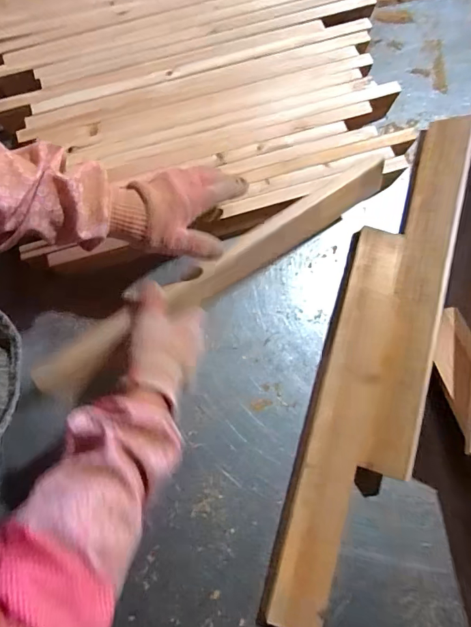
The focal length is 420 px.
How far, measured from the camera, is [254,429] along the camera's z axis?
54.5 centimetres

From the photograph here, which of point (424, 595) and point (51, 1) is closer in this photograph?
point (424, 595)

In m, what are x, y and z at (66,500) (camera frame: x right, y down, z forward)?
(-0.133, 0.145, 0.331)

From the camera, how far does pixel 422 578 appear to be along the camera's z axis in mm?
527

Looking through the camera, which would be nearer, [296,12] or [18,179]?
[18,179]

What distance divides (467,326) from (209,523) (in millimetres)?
397

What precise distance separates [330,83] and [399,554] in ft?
2.032

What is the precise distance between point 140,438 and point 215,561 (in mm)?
228

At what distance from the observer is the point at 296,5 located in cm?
60.7

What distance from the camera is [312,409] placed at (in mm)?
550

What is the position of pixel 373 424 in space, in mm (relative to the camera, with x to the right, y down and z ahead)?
(165, 131, 530)

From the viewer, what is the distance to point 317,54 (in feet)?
1.960

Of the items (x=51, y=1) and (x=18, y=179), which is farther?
(x=51, y=1)

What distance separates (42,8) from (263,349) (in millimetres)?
605

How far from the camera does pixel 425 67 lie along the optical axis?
675 mm

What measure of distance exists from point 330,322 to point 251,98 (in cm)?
33.1

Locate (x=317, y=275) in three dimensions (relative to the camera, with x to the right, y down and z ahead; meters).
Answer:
(0.112, -0.055, 0.592)

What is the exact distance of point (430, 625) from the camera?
516 mm

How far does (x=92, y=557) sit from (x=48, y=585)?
1.31 inches

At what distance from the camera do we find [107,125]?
54.5cm

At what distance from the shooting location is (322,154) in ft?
1.848

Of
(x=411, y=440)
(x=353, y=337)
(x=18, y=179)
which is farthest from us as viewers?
(x=353, y=337)

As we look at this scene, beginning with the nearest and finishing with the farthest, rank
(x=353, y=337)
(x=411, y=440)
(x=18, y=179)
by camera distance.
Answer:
(x=18, y=179)
(x=411, y=440)
(x=353, y=337)
